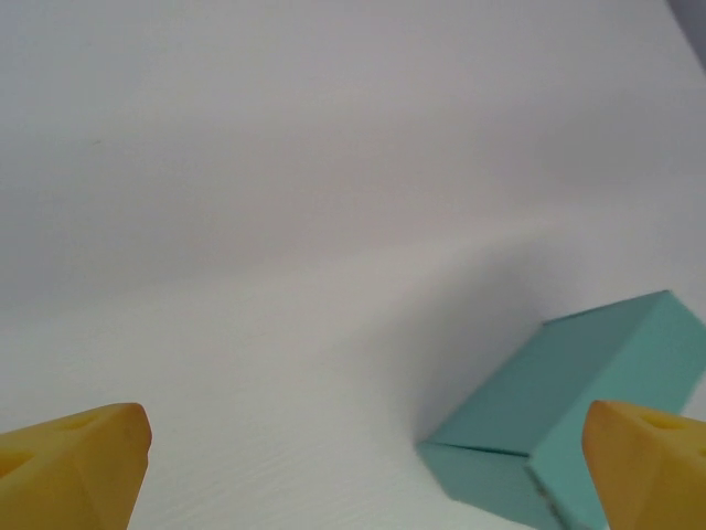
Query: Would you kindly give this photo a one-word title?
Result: Box
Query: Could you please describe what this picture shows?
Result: A teal box rests on a plain whitish surface, with the two yellow-orange fingers of a gripper at the lower edges of the view.
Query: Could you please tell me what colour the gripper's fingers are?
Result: The gripper's fingers are yellow-orange.
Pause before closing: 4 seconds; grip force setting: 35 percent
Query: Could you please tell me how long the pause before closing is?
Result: The pause before closing is 4 seconds.
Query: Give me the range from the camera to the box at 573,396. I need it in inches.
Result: 8.1 inches
